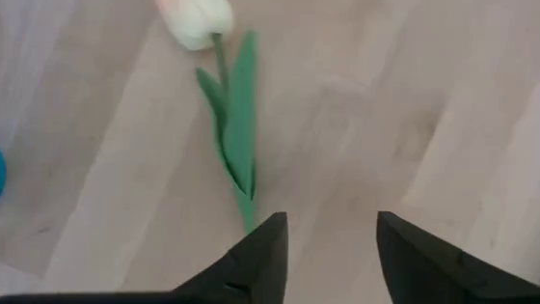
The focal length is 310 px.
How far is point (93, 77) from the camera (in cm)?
18.7
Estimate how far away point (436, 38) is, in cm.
19.6
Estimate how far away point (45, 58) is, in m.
0.186
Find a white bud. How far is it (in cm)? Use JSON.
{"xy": [198, 14], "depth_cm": 16.1}
